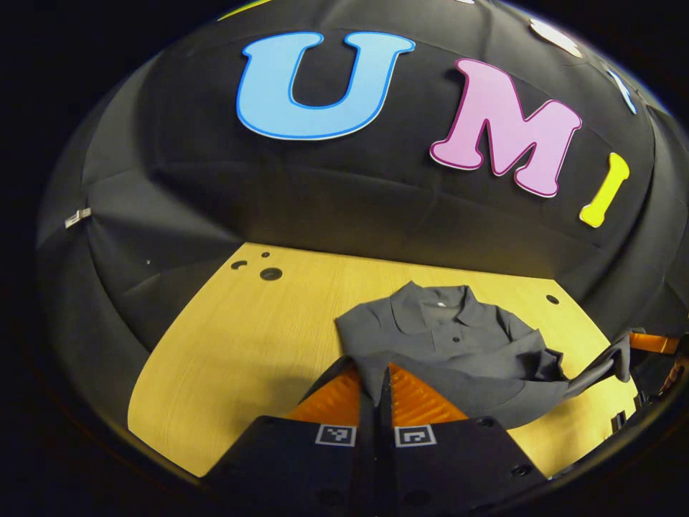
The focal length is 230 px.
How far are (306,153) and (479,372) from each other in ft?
1.825

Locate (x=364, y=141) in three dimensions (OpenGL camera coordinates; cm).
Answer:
(2.9, 25.2, -38.2)

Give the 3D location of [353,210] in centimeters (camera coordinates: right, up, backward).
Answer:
(1.8, 12.2, -50.8)

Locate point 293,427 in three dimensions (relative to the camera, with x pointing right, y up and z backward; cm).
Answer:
(-2.3, -7.2, -6.4)

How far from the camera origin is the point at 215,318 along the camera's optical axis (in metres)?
0.385

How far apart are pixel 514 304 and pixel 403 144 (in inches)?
20.94

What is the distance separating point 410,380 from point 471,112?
47.9 centimetres

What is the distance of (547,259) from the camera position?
1.731ft

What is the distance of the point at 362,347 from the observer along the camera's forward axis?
339 mm

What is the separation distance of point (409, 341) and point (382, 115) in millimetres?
467

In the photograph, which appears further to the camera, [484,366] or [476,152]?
[476,152]

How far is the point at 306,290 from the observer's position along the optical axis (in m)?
0.491

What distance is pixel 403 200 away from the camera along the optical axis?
471 millimetres

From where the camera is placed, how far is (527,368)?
0.282 metres

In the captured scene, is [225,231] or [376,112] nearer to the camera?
[376,112]

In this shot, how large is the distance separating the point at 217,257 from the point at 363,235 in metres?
0.440

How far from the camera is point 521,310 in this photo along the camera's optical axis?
1.514 ft

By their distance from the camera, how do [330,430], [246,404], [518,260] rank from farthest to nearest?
[518,260] > [246,404] > [330,430]

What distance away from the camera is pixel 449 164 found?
387 mm

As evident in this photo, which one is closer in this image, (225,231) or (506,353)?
(506,353)

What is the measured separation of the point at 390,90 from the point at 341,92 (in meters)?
0.088

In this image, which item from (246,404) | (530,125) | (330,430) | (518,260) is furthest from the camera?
(518,260)

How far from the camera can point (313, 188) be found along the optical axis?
47.2 cm
